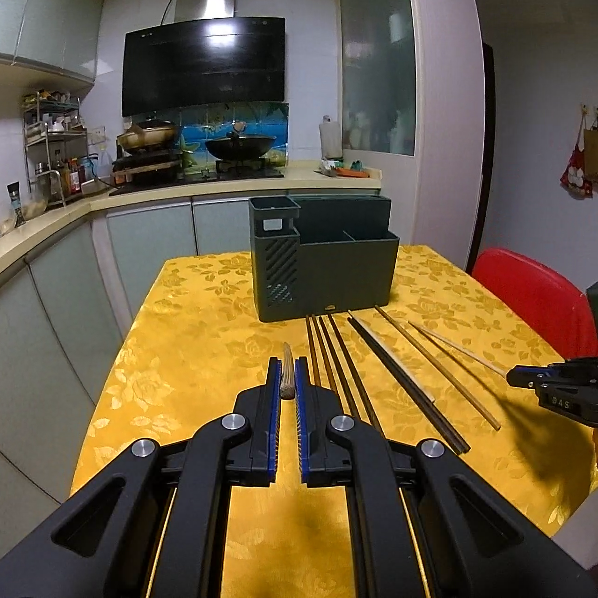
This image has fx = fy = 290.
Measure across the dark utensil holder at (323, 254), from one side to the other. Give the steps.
Physical size ≈ 16.6 cm
Opposite edges: (323, 196), (328, 311)
Size in the image = sqrt((328 - 323)^2 + (311 - 196)^2) = 115 px
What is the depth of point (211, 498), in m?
0.045
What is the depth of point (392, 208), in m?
1.019
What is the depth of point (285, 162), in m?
1.477
